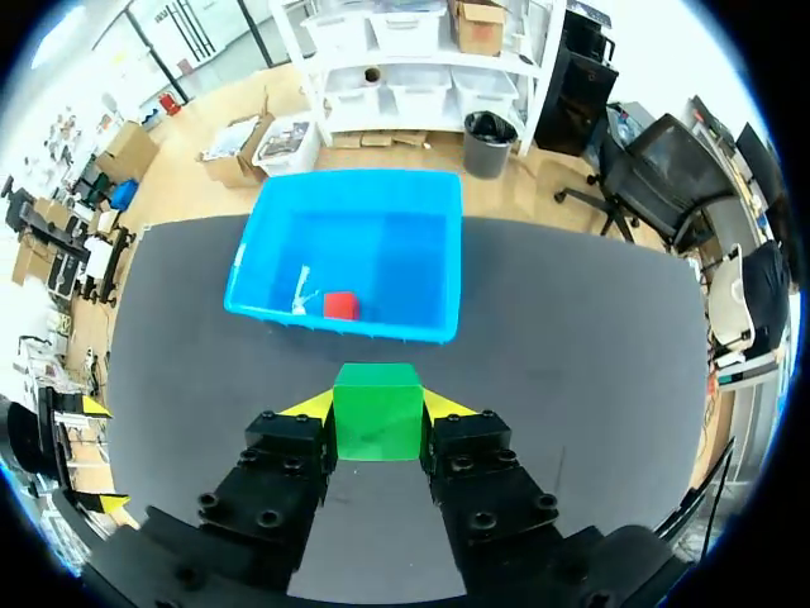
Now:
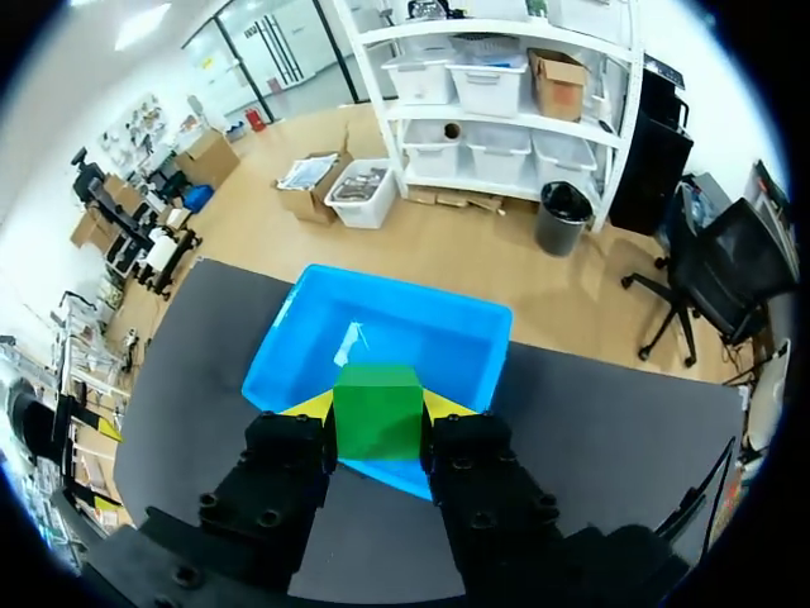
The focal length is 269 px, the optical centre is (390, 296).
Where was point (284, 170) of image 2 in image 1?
[206, 144]
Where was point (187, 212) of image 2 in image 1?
[116, 212]
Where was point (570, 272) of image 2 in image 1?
[502, 192]
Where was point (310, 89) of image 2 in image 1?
[222, 62]
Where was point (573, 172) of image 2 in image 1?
[495, 102]
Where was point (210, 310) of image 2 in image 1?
[169, 268]
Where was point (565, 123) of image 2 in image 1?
[484, 58]
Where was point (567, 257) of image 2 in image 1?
[497, 179]
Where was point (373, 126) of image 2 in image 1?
[292, 84]
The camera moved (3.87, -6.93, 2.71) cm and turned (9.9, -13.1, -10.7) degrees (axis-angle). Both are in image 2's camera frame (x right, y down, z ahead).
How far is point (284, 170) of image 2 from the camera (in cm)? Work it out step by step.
Match in image 1: (206, 144)
Lens distortion: too large to triangulate
Depth ~ 206.8 cm
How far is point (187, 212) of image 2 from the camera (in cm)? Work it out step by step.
Match in image 1: (116, 212)
Lens distortion: too large to triangulate
Depth ~ 221.9 cm
